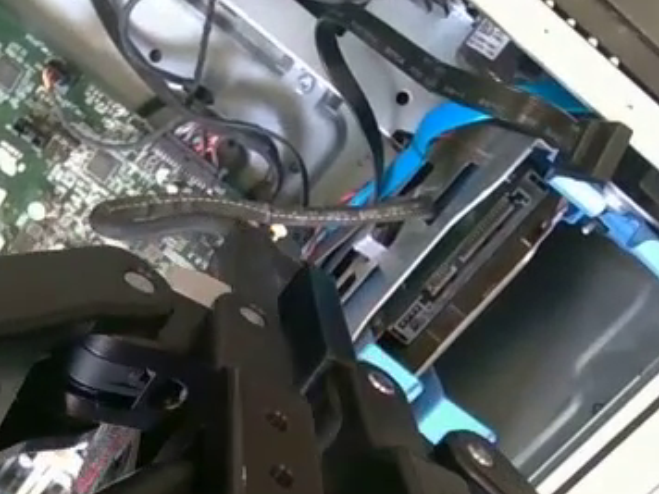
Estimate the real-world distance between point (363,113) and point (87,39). about 16.0 centimeters
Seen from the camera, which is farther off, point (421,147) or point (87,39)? point (87,39)
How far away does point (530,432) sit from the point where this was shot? about 24.3 centimeters
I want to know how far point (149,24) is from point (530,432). about 23.7 centimeters
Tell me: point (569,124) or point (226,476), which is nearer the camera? point (226,476)
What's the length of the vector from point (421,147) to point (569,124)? about 6.1 centimeters
